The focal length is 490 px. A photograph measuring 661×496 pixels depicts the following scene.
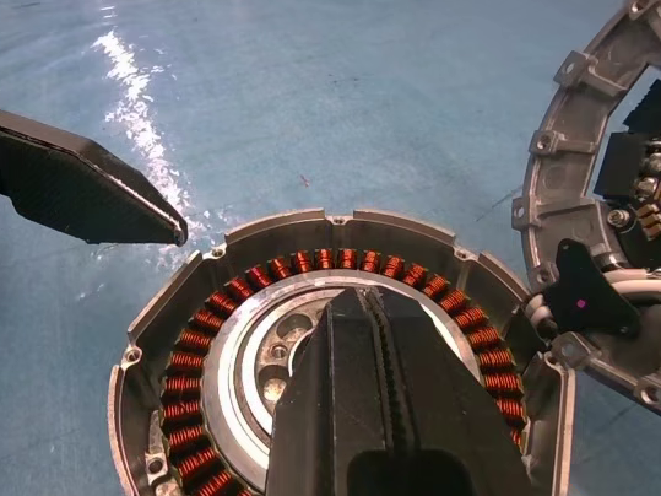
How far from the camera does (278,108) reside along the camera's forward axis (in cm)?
24.2

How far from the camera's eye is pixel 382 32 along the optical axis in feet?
1.009

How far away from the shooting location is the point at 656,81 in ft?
0.324

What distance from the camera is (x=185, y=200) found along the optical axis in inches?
7.53

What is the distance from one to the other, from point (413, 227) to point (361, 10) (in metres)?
0.257

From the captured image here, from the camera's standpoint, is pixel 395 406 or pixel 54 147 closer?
pixel 395 406

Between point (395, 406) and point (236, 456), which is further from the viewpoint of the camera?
point (236, 456)

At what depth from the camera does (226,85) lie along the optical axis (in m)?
0.260

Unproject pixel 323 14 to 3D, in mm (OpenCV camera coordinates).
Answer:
(-5, -161, 331)

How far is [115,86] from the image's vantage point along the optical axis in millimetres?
261

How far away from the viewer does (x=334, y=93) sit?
0.824ft

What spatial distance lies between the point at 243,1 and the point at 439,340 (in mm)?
342

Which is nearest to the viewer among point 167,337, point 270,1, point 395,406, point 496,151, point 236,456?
point 395,406

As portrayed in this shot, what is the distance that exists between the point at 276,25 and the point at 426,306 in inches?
10.41

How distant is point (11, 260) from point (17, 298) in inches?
0.81

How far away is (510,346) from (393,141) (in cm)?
12.7

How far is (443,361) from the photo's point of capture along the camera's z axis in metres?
0.076

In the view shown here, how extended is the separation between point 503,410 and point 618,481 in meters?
0.042

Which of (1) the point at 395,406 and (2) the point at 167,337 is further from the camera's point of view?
(2) the point at 167,337

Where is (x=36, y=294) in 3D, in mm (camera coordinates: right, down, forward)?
(-99, 16, 157)

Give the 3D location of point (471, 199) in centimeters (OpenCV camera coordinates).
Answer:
(5.5, -1.9, 18.9)

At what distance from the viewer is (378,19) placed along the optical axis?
1.057ft

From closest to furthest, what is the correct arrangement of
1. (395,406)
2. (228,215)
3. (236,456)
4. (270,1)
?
(395,406)
(236,456)
(228,215)
(270,1)
